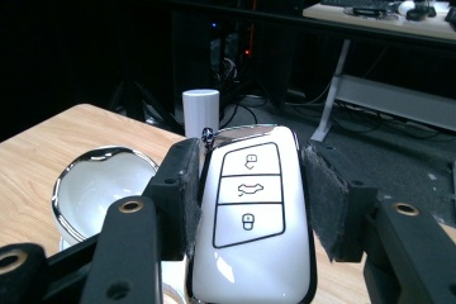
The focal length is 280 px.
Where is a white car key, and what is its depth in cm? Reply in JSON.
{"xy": [252, 264], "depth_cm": 7.6}
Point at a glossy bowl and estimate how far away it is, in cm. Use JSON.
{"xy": [109, 174], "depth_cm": 35.4}
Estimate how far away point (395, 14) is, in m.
1.010
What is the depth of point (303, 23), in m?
0.954
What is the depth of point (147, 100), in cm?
155.9
